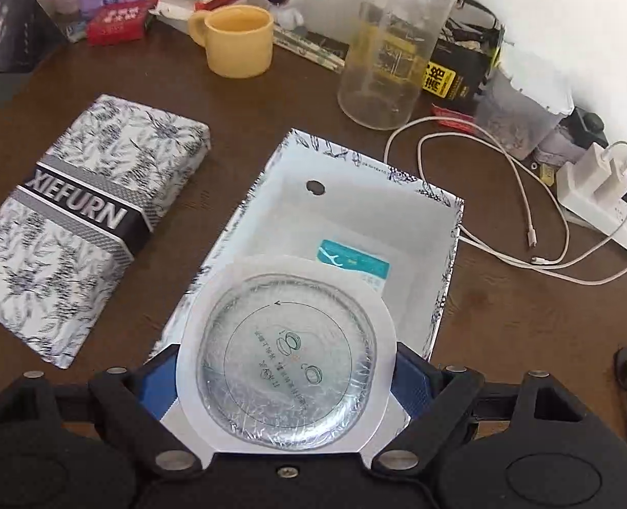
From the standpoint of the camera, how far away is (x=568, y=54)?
10.60 inches

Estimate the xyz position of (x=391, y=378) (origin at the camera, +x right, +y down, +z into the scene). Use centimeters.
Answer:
(2.5, 3.9, 11.6)

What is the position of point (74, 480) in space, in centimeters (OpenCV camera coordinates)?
(-3.4, 3.3, 4.0)

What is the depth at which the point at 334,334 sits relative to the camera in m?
0.118

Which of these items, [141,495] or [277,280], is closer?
[141,495]

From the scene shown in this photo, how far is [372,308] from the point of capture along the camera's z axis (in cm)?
12.1

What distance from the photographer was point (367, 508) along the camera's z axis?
0.046 m

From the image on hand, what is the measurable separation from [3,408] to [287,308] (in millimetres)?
86

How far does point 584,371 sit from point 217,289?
0.833ft

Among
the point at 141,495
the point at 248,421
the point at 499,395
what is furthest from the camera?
the point at 248,421

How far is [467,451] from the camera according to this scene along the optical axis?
57 millimetres

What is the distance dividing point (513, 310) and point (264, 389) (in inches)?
7.19

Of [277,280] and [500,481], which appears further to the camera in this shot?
[277,280]

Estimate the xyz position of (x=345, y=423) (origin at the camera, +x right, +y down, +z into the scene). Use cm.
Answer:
(1.1, 5.3, 11.1)

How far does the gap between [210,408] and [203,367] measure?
13 millimetres

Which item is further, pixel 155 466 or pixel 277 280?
pixel 277 280

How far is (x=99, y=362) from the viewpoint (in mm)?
179

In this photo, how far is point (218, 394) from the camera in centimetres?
11.0

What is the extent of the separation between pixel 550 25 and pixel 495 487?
15.14 inches

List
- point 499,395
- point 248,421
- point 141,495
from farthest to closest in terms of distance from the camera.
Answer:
point 248,421 > point 499,395 > point 141,495

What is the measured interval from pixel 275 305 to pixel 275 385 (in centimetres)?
2.5

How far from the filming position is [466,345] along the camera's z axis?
0.209 meters

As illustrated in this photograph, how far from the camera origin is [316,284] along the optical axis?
121 millimetres
